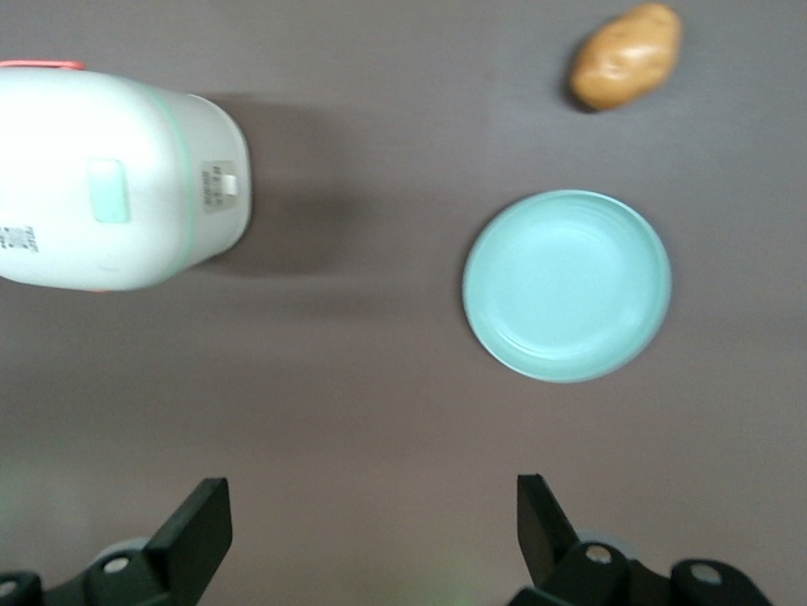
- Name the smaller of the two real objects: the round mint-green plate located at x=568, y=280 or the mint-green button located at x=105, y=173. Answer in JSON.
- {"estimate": "mint-green button"}
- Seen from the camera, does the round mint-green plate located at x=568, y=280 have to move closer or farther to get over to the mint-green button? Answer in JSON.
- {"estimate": "closer"}
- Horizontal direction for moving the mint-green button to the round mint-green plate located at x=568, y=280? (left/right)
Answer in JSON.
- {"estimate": "right"}
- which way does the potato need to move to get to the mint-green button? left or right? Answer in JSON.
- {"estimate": "left"}
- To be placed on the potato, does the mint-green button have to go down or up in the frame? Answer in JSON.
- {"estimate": "up"}
